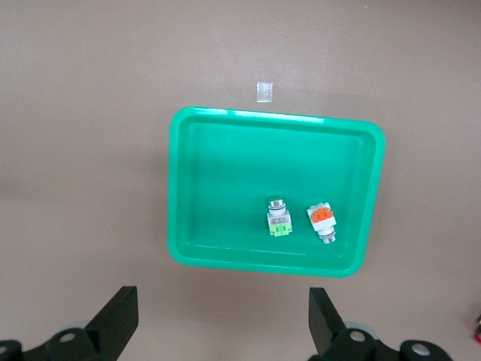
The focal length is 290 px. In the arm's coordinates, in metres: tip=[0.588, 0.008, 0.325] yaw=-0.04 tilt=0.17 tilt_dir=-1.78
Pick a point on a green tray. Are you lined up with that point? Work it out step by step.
Green tray: pixel (233, 158)
Spot straight below the gripper: (242, 169)
Offset right in the picture ≈ -0.015 m
Offset up in the picture ≈ 0.020 m
Picture right, in the arm's axes = (cos(yaw), sin(yaw)) = (cos(-0.04), sin(-0.04)) = (0.999, -0.040)
Picture up, in the arm's axes = (-sin(yaw), cos(yaw)) = (0.040, 0.999)
Move = offset right · picture right + offset up · picture up = -0.015 · (0.999, -0.040) + 0.020 · (0.040, 0.999) = (-0.014, 0.021) m
Target = tip + move = (0.588, 0.008) + (-0.014, 0.021) = (0.574, 0.029) m
Length of the move = √((-0.014)² + 0.021²) = 0.025 m
Lined up (within 0.02 m)? 0.025 ≥ 0.02, so no
